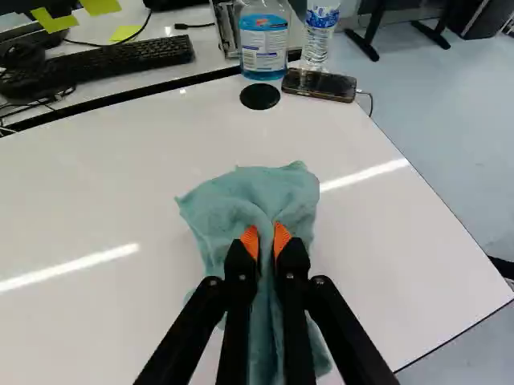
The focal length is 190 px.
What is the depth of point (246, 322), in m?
0.097
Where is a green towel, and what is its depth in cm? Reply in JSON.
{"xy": [246, 196], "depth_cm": 16.5}
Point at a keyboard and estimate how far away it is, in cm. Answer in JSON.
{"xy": [61, 72], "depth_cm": 42.3}
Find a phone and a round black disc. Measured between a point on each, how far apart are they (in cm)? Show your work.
Phone: pixel (300, 82), depth ≈ 43.0 cm
Round black disc: pixel (259, 95), depth ≈ 42.3 cm
Difference in the image plane ≈ 9.8 cm
Depth difference = 43.0 − 42.3 = 0.7 cm
Straight-line distance = √(difference in the image plane² + depth difference²) = √(9.8² + 0.7²) = 9.8 cm
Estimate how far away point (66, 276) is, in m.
0.256
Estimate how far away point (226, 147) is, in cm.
36.2
